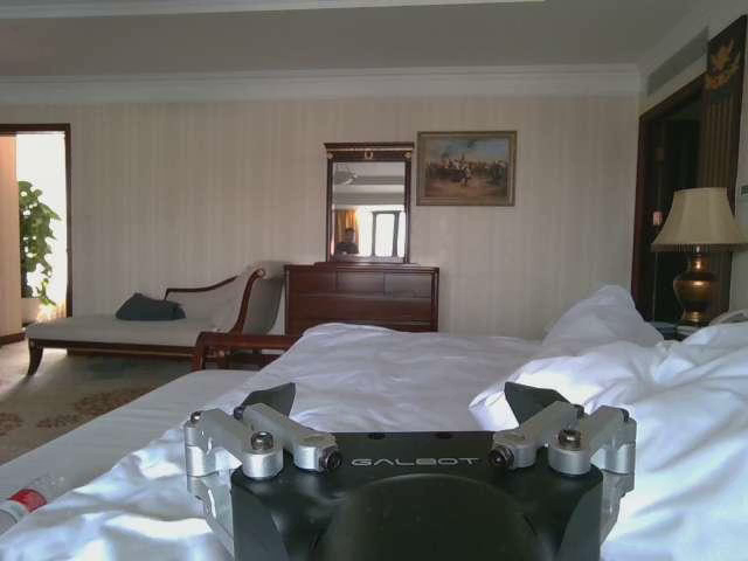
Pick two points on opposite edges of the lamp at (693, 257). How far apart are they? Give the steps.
True size ≈ 56.1 cm
Edge pixels: (676, 296), (724, 189)
Size in the image = √((724 - 676)² + (296 - 189)²) = 117 px
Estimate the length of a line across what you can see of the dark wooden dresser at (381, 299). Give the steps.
True size ≈ 109.1 cm
Edge pixels: (285, 299), (437, 299)
Size in the image = 437 - 285 = 152 px
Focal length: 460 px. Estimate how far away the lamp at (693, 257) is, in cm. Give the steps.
Depth = focal length · true size / size in the image = 460 · 56.1 / 117 = 220.6 cm
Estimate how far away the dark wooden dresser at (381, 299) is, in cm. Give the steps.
Depth = focal length · true size / size in the image = 460 · 109.1 / 152 = 330.2 cm
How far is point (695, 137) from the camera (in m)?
3.07
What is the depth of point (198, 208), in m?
3.81
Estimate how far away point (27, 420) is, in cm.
240.6
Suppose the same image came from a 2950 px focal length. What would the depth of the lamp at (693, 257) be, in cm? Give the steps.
Depth = focal length · true size / size in the image = 2950 · 56.1 / 117 = 1414.5 cm
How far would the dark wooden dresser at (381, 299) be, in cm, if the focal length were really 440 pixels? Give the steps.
Depth = focal length · true size / size in the image = 440 · 109.1 / 152 = 315.8 cm
